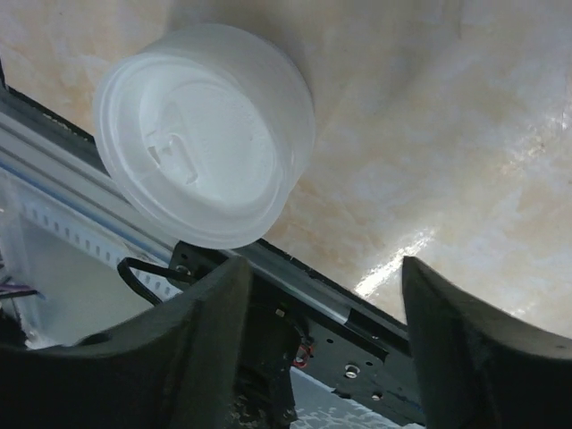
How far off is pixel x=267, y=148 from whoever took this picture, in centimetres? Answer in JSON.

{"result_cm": 16.3}

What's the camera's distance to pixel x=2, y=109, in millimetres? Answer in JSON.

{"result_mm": 306}

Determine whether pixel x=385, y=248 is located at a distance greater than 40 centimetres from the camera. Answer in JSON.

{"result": false}

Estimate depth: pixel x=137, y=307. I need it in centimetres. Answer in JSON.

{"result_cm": 44.4}

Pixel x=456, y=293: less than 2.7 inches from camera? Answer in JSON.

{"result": false}

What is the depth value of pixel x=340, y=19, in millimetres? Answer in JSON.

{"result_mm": 164}

